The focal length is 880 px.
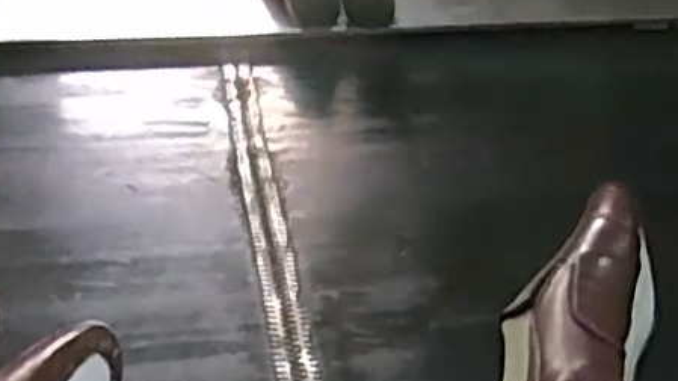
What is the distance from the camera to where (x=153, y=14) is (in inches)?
45.57

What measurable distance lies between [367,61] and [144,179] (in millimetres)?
322

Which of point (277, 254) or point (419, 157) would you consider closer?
point (277, 254)

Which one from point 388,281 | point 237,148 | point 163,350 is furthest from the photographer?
point 237,148

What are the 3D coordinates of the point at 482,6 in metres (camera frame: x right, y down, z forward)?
(0.200, -0.257, 1.244)

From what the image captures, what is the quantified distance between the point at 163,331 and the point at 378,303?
0.182 metres

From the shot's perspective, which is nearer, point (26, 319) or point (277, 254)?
point (26, 319)

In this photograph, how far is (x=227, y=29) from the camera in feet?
3.731

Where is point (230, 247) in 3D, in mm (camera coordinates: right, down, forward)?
(-98, 51, 787)

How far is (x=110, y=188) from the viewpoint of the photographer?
851mm

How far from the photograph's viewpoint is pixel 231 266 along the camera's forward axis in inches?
30.23

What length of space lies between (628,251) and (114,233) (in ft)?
1.444

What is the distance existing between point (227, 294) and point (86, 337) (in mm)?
168

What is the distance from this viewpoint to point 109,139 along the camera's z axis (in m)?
0.922

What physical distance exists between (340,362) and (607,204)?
263mm

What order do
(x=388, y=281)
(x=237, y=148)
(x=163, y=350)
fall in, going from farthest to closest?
(x=237, y=148) → (x=388, y=281) → (x=163, y=350)

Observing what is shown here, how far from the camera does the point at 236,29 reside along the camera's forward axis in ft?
3.733

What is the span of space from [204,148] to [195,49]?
241 mm

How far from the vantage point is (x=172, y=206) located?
2.736 feet

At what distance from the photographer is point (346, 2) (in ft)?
3.606

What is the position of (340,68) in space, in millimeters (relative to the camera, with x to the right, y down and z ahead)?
(1, -144, 1045)

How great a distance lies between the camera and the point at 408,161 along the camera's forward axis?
93.3 centimetres

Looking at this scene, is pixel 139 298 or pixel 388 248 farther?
pixel 388 248
